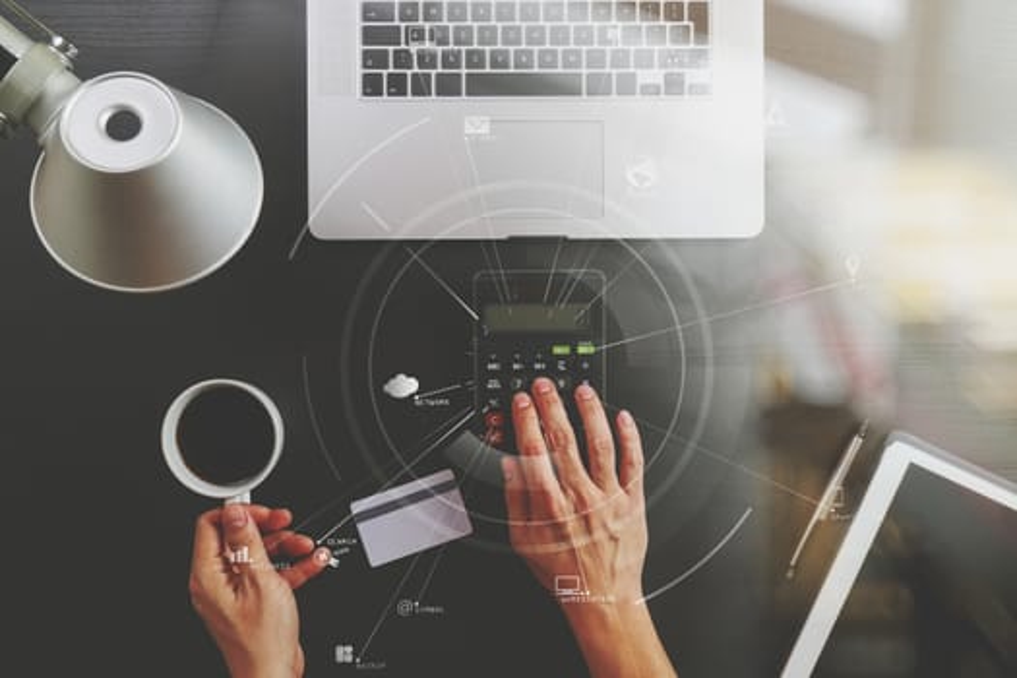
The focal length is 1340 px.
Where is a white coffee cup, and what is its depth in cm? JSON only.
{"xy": [179, 456], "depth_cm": 99.7}
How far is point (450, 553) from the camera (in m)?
1.040
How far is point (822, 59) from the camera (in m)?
1.063
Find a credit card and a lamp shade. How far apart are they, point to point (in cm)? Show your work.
Credit card: pixel (411, 518), depth ≈ 104.4 cm
Lamp shade: pixel (144, 186), depth ≈ 87.7 cm
Offset in the image plane ≈ 28.8 cm
Depth offset = 104.4 - 87.7 = 16.7 cm
Straight-line distance = sqrt(offset in the image plane^2 + depth offset^2) = sqrt(28.8^2 + 16.7^2) = 33.3 cm
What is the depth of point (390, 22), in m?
1.032
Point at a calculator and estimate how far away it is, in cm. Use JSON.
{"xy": [535, 341], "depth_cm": 103.7}
